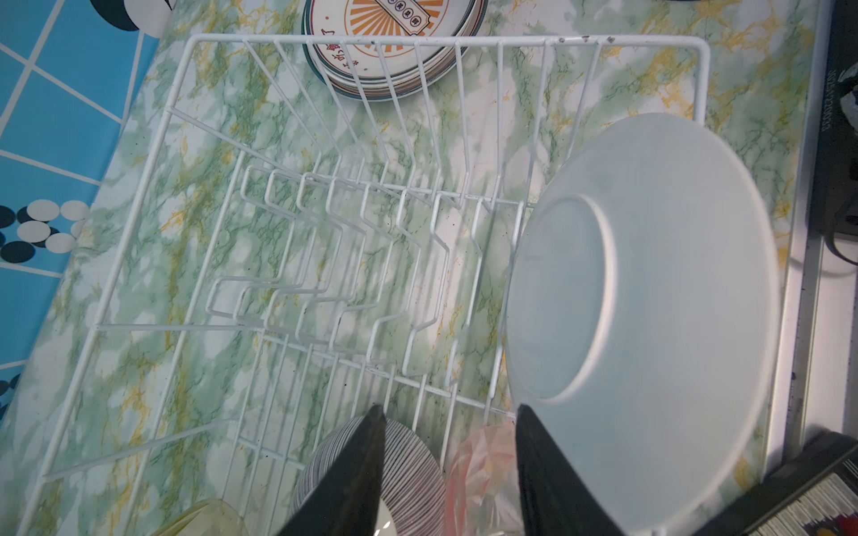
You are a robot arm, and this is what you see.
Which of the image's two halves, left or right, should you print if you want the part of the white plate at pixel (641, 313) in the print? right
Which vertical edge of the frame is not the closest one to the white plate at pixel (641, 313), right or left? left
